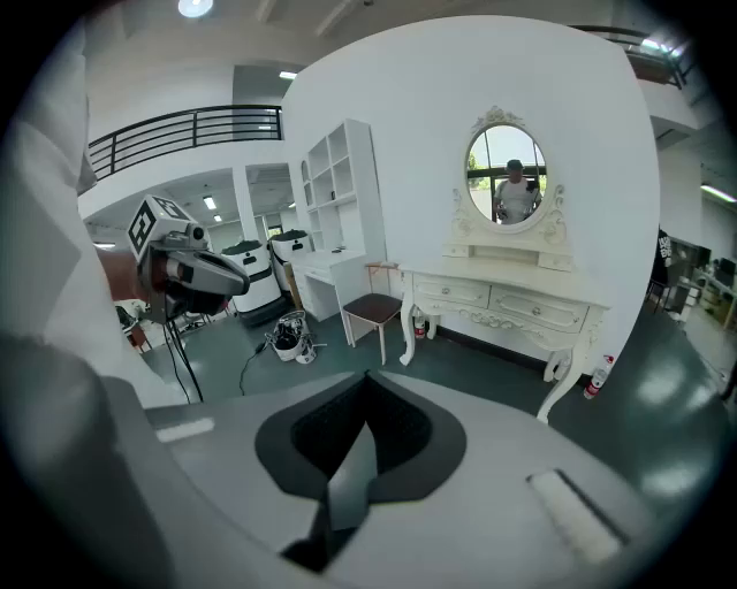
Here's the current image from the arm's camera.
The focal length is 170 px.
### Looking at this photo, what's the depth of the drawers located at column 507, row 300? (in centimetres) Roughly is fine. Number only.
69

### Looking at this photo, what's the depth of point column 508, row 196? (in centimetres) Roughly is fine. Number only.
80

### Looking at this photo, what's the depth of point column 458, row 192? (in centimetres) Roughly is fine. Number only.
100

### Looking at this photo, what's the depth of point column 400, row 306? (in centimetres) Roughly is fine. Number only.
139

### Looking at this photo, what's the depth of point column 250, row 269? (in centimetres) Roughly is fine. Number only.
224

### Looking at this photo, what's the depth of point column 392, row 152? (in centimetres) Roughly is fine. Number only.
127

